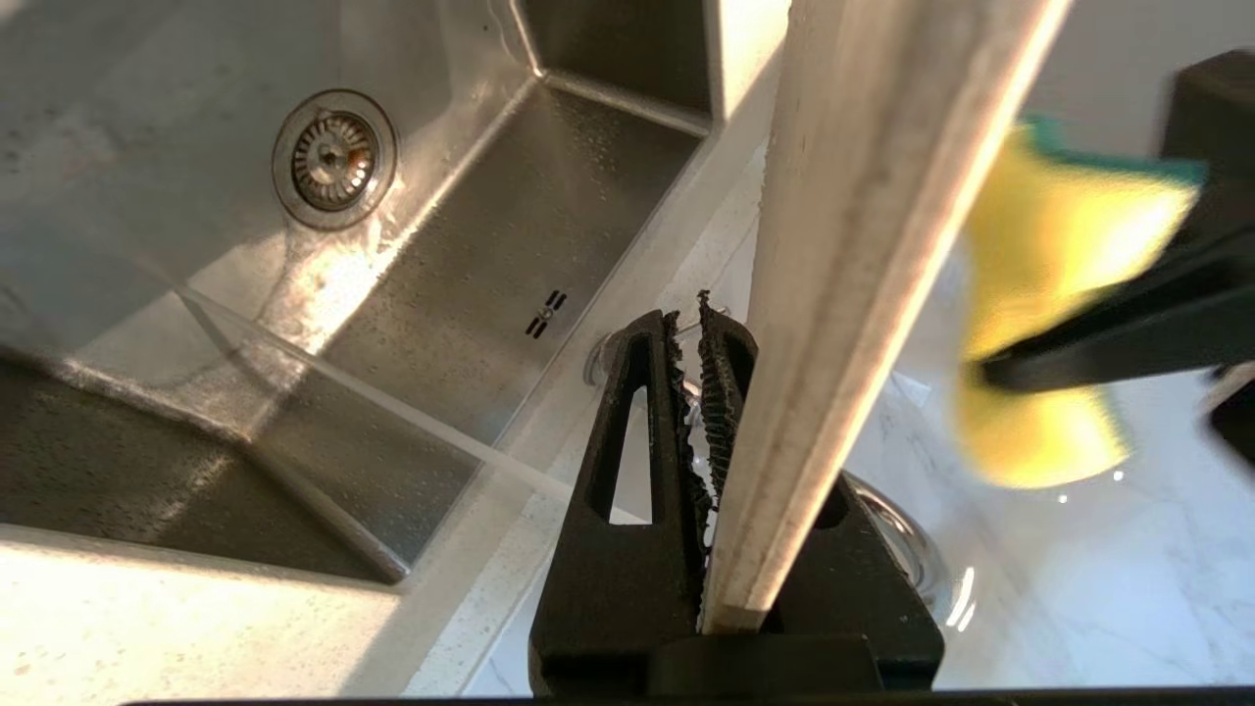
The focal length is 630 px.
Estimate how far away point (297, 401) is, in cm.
56.0
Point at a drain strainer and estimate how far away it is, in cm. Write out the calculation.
Pixel: (333, 160)
Edge pixels: (333, 90), (333, 228)
Size in pixels = 228 - 90 = 138 px
Physical size ≈ 11.2 cm
Distance from the camera = focal length · physical size / size in pixels = 630 · 11.2 / 138 = 51.1 cm
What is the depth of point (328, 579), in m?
0.40
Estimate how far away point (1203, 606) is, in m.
0.48
